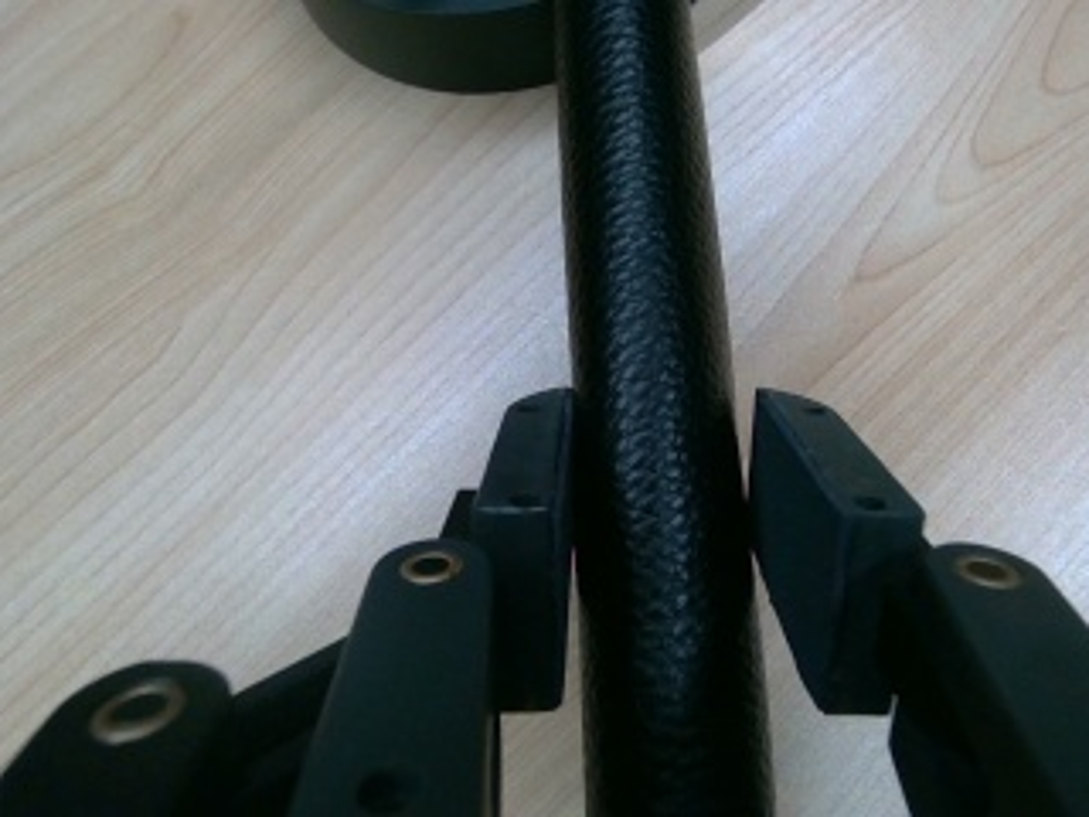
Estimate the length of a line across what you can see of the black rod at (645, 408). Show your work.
Physical span ≈ 2.2 cm
Edges: (581, 411), (730, 405)
Apparent span = √((730 − 581)² + (411 − 405)²) = 149 px
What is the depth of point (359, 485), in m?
0.19
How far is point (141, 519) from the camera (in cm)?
19.4
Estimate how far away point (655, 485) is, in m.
0.10
